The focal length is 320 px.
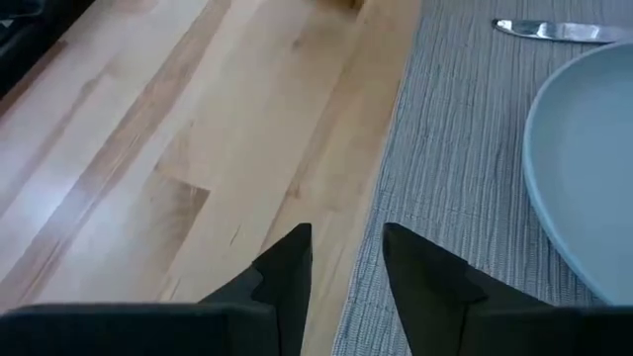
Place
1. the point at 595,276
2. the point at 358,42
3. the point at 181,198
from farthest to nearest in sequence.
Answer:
the point at 358,42 → the point at 181,198 → the point at 595,276

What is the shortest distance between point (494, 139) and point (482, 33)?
96 mm

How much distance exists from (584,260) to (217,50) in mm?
279

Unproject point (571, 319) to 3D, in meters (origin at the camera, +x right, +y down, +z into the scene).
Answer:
(0.029, 0.016, 0.037)

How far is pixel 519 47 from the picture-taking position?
23.7 centimetres

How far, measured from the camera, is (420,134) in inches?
8.36

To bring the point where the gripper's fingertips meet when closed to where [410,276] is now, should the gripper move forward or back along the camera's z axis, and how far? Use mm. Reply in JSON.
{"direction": "back", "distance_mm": 28}

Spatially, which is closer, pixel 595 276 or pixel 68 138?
pixel 595 276

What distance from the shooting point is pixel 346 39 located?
25.1cm

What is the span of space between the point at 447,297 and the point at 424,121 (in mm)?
171

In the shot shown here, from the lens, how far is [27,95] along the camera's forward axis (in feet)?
0.81

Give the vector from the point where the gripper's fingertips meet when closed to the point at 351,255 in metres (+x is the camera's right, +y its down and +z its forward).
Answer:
(0.008, 0.024, 0.074)

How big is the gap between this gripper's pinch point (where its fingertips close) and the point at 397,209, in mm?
91

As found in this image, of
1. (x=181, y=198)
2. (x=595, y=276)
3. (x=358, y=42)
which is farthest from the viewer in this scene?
(x=358, y=42)

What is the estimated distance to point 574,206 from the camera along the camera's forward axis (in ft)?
0.60

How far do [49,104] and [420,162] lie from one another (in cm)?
27.6

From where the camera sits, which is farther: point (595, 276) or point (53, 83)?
point (53, 83)

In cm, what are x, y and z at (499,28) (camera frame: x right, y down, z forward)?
(14.0, -11.9, 24.5)

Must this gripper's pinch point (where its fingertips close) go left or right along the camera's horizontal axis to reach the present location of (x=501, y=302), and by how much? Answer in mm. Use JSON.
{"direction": "right", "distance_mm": 23}

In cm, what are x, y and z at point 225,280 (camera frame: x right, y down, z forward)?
(-5.4, 5.7, 18.3)

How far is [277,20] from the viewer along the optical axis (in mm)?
263

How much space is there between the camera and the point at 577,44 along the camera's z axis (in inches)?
9.25

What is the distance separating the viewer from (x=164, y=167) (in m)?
0.21

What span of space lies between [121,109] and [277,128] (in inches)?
4.73

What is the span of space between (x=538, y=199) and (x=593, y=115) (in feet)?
0.32

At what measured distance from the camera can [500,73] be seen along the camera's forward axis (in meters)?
0.23
